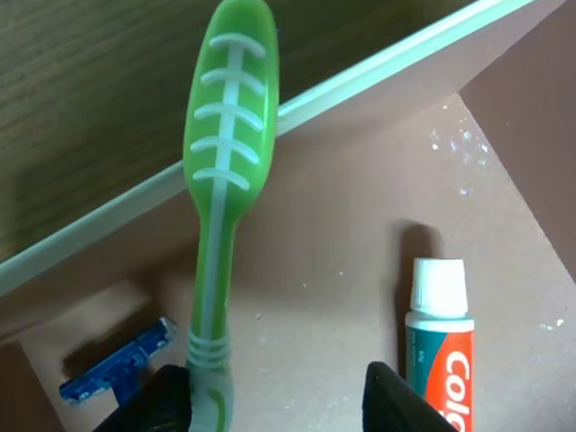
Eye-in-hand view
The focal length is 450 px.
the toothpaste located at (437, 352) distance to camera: 14 cm
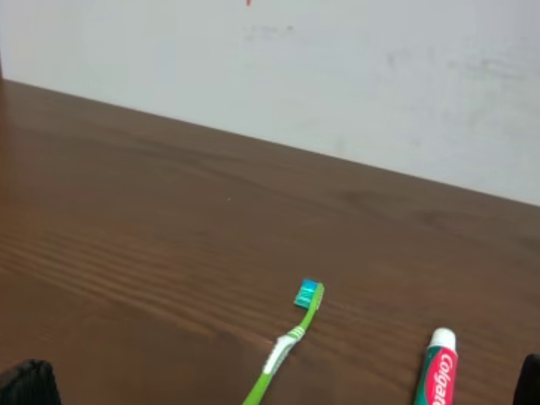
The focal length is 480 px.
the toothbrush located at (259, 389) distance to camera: 29 cm
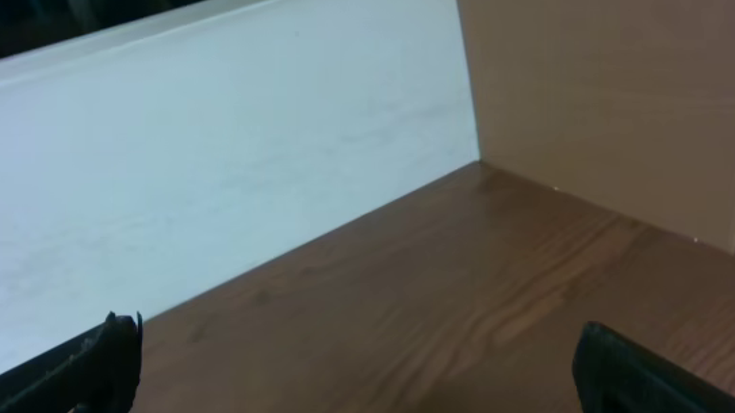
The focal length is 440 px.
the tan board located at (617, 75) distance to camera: 51 cm
